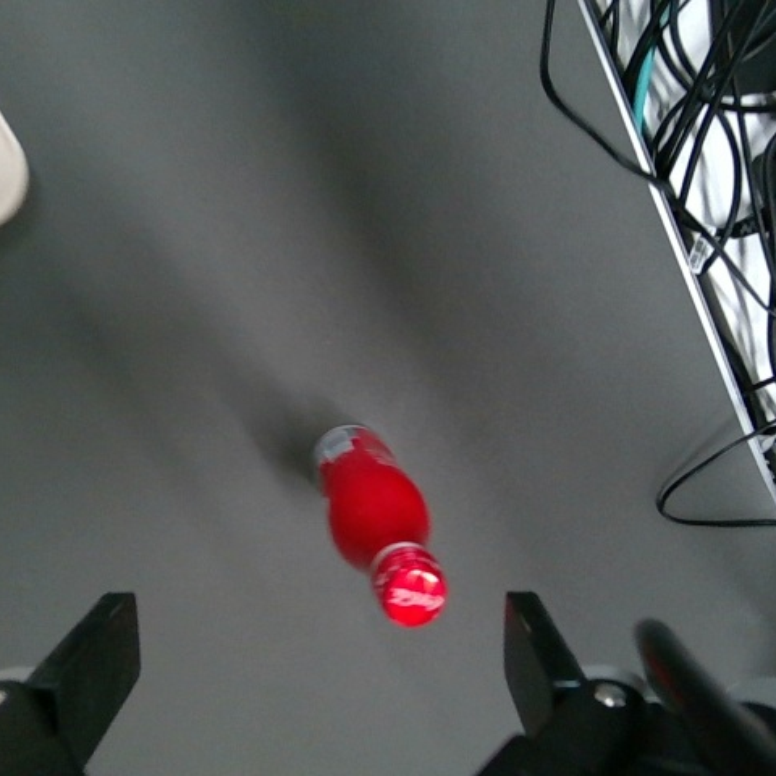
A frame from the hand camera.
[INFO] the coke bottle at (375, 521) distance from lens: 283 mm
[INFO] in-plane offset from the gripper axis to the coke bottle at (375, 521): Right 19 mm, down 23 mm
